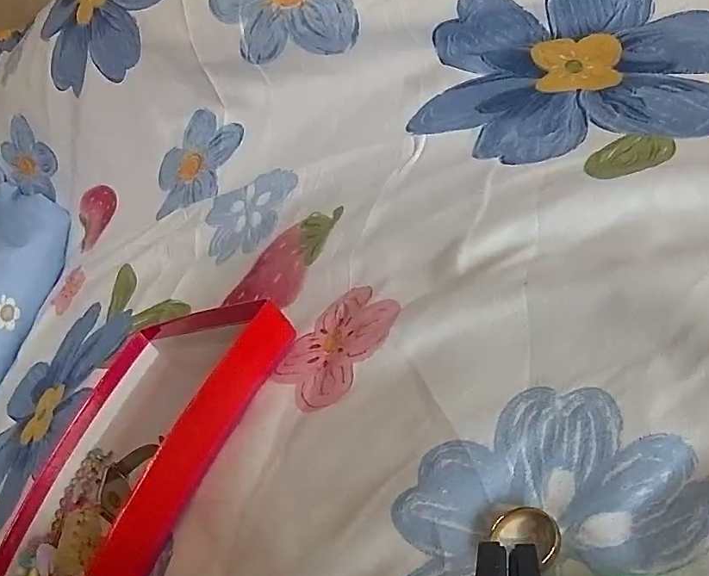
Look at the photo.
Taking 500 mm as the threshold, is point <220, 369> beyond it from the camera?
A. Yes B. No
B
Taking 190 mm as the threshold, is point <204, 385> beyond it from the camera?
A. No B. Yes
B
Taking 400 mm as the threshold, is point <236, 463> beyond it from the camera?
A. No B. Yes
A
Taking 200 mm as the threshold, is point <637, 153> beyond it from the camera?
A. No B. Yes
B
